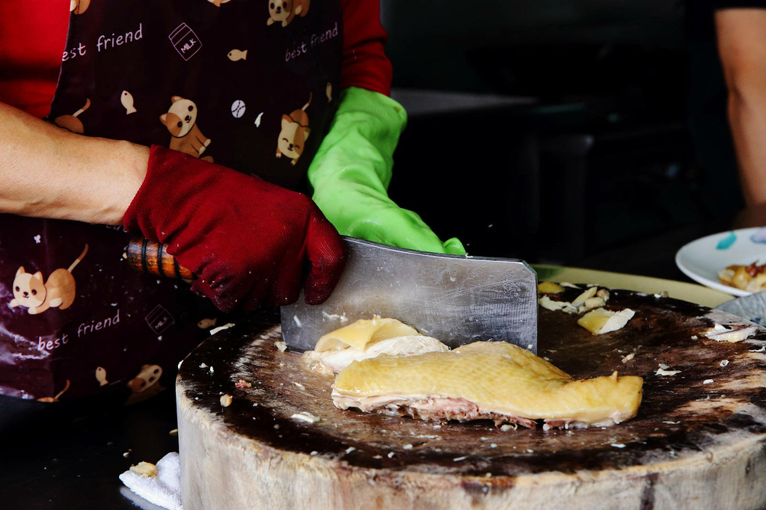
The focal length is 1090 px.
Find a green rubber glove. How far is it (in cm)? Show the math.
Position in the image: (368, 176)
Endpoints: (340, 93), (396, 246)
Size in the image = sqrt((396 - 340)^2 + (246 - 93)^2) = 163 px
Physical size ≈ 14.7 cm
Distance = focal length * physical size / size in the image = 1090 * 14.7 / 163 = 98.3 cm
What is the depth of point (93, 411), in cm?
92.2
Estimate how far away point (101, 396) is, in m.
0.915
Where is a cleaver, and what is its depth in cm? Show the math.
Position in the image: (405, 294)
Endpoints: (129, 260), (536, 306)
Size in the image = sqrt((536 - 129)^2 + (306 - 260)^2) = 410 px
Physical size ≈ 31.7 cm
Distance = focal length * physical size / size in the image = 1090 * 31.7 / 410 = 84.3 cm
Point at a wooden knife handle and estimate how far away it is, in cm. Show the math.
Position in the image: (155, 259)
Endpoints: (128, 247), (195, 279)
Size in the image = sqrt((195 - 128)^2 + (279 - 247)^2) = 74 px
Physical size ≈ 5.6 cm
Distance = focal length * physical size / size in the image = 1090 * 5.6 / 74 = 82.5 cm
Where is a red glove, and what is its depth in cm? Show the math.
Position in the image: (236, 232)
Endpoints: (141, 186), (337, 281)
Size in the image = sqrt((337 - 141)^2 + (281 - 186)^2) = 218 px
Physical size ≈ 16.0 cm
Distance = focal length * physical size / size in the image = 1090 * 16.0 / 218 = 80.0 cm
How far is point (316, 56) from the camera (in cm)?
97.6
